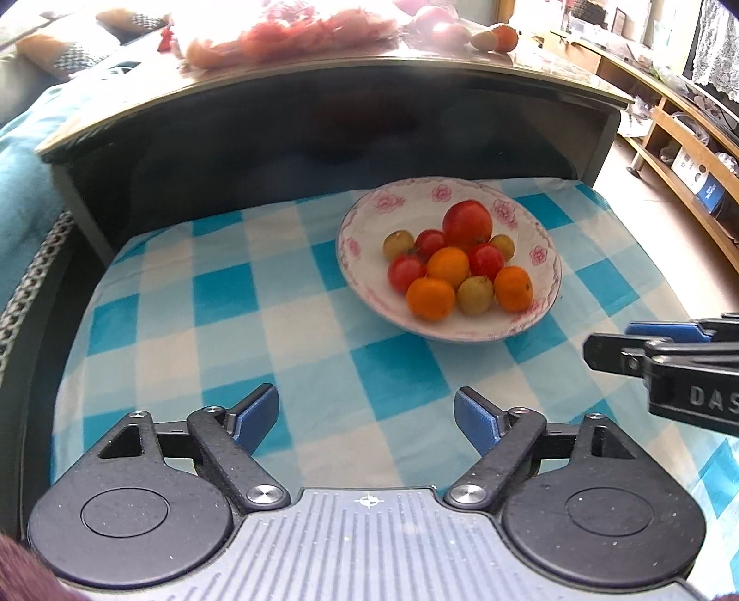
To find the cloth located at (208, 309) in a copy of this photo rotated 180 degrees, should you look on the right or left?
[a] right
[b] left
[a]

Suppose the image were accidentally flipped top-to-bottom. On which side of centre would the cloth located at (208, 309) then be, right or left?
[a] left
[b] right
[a]

